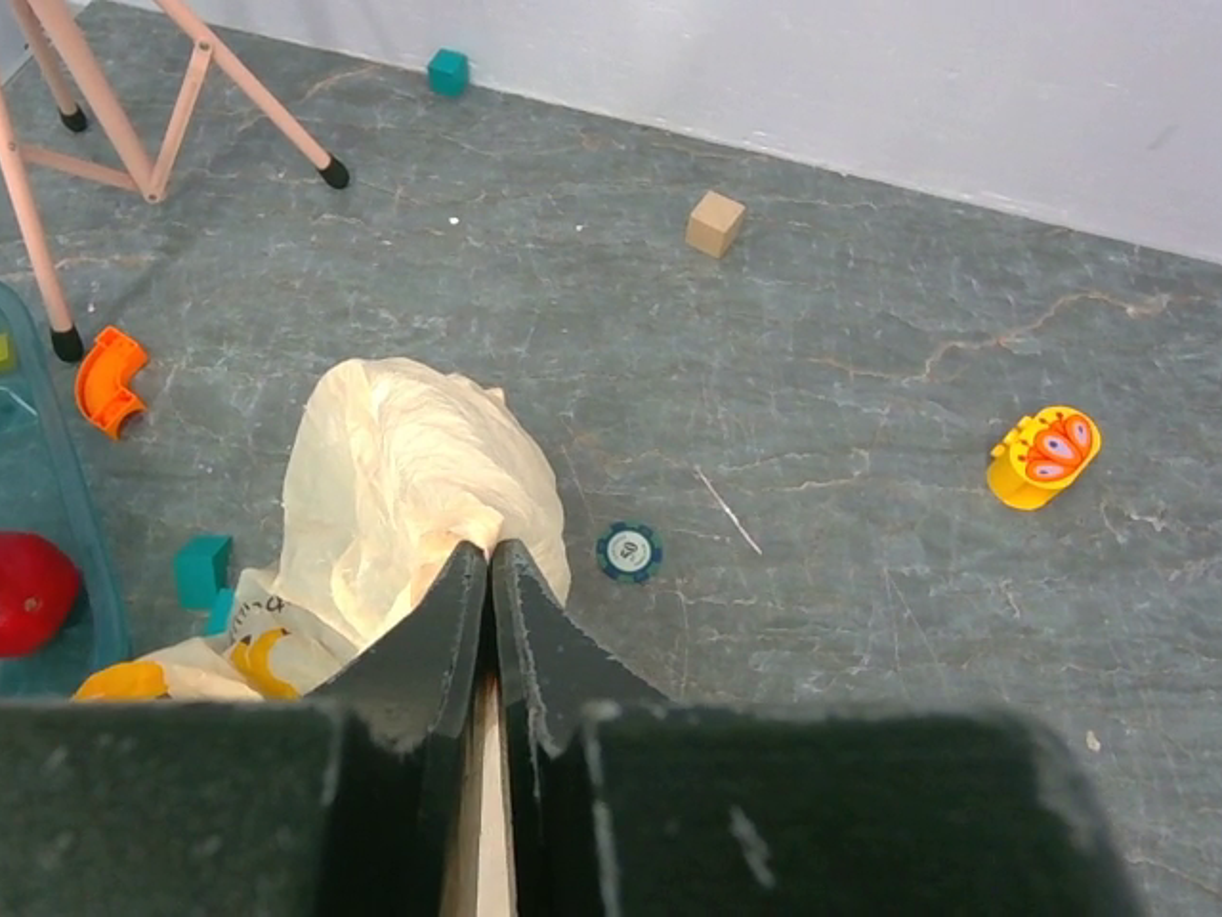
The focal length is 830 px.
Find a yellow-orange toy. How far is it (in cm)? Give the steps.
Position in the image: (1045, 453)
Edge pixels: (999, 499), (1084, 413)
Size in the image = sqrt((1084 - 999)^2 + (499 - 413)^2) = 121 px
True size: about 7.1 cm
Distance = focal length * true size / size in the image = 830 * 7.1 / 121 = 48.7 cm
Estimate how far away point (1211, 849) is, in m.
0.422
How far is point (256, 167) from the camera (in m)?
0.688
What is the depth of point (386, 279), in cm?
62.5
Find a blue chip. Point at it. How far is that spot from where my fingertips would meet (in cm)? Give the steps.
Where the fingertips would meet: at (491, 556), depth: about 14.9 cm
Blue chip: at (629, 545), depth: about 51.4 cm
Forward = object depth - fingertip depth = 51.4 - 14.9 = 36.5 cm
Right of the fingertips: about 8.3 cm
Down from the fingertips: about 3.5 cm
Straight-line distance = sqrt(forward^2 + right^2 + down^2) = sqrt(36.5^2 + 8.3^2 + 3.5^2) = 37.6 cm
